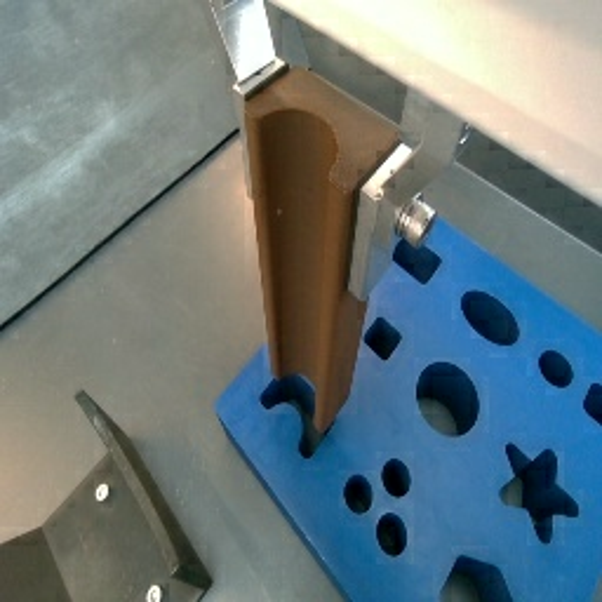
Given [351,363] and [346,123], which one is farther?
[351,363]

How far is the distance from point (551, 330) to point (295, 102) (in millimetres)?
254

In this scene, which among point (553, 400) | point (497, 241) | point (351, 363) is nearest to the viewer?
point (351, 363)

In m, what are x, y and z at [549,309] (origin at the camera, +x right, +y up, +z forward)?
(0.198, -0.005, 0.283)

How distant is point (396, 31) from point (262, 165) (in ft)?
0.212

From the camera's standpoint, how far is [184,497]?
289mm

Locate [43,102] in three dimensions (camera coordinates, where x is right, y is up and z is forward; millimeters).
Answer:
(-267, 159, 387)

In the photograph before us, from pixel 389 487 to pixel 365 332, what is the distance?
87mm

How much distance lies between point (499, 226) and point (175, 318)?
13.54 inches

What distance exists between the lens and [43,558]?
26.6cm

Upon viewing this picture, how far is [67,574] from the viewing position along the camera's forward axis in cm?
26.4

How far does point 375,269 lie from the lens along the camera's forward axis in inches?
4.85

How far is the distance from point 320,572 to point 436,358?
14.3 cm

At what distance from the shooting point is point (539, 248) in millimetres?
371

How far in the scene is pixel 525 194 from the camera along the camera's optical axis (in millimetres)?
389

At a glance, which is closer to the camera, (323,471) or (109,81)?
(323,471)

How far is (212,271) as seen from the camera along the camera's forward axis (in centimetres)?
38.6

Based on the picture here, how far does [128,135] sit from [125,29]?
0.304ft

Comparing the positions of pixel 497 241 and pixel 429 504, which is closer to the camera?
pixel 429 504

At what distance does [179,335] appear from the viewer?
355 mm

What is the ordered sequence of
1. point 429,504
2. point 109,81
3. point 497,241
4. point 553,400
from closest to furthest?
point 429,504, point 553,400, point 497,241, point 109,81

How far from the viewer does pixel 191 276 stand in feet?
1.263

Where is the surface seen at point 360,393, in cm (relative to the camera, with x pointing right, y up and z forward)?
(4.8, -5.0, 26.4)
